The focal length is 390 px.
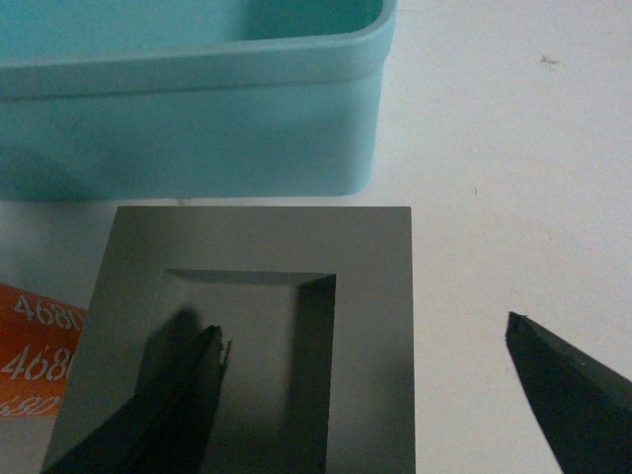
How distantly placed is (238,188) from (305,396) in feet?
0.397

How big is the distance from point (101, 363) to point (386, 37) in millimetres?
118

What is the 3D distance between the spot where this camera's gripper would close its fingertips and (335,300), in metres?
0.008

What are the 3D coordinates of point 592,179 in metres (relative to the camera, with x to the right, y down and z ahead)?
(0.135, -0.031, 0.191)

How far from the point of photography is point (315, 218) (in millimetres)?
112

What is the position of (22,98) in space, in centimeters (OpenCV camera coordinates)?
(-10.2, -5.0, 13.5)

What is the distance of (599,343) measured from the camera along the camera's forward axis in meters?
0.164

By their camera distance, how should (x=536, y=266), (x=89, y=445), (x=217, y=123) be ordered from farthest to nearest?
(x=536, y=266) > (x=217, y=123) > (x=89, y=445)

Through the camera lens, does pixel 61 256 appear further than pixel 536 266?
Yes

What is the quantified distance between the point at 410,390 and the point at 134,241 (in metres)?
0.088

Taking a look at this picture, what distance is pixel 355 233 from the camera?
0.108 m

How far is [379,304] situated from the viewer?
0.099 metres

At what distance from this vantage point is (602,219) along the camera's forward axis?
183 mm

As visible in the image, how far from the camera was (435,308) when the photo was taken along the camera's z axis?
0.583 feet

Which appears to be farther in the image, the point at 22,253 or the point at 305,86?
the point at 22,253

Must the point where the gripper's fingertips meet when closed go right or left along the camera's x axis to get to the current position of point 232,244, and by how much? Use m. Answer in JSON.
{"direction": "left", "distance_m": 0.032}

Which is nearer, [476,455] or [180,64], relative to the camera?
[180,64]

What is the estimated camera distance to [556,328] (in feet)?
0.551

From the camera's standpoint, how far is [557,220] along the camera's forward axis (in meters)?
0.186

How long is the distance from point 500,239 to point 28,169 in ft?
0.750

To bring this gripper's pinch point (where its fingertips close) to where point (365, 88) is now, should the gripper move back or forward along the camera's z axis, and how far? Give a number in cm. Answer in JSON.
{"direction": "forward", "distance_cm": 2.3}

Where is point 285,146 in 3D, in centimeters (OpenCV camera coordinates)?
(-1.2, -3.8, 15.6)

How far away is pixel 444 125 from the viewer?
0.213 metres

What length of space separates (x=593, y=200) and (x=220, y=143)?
0.574 feet

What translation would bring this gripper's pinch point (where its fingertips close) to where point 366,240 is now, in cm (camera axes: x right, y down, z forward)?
(0.6, -2.3, 0.7)

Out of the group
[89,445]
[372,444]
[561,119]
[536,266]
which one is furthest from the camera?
[561,119]

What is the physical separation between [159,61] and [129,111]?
0.032 meters
